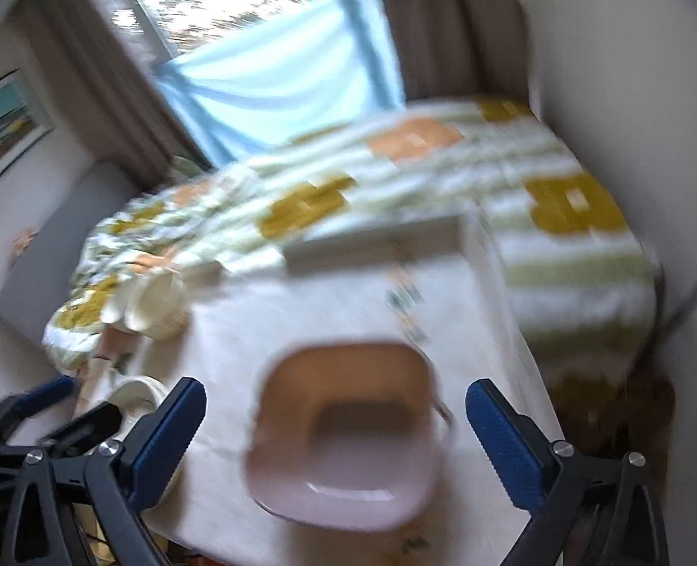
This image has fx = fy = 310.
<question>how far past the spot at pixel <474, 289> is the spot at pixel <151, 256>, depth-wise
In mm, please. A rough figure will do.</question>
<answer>691 mm.</answer>
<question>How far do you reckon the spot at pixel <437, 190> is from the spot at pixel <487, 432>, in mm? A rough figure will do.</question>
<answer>720 mm.</answer>
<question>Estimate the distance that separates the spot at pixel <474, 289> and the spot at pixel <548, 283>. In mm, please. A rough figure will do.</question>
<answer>295 mm.</answer>
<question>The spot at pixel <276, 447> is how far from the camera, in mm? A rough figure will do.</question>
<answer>235 mm.</answer>
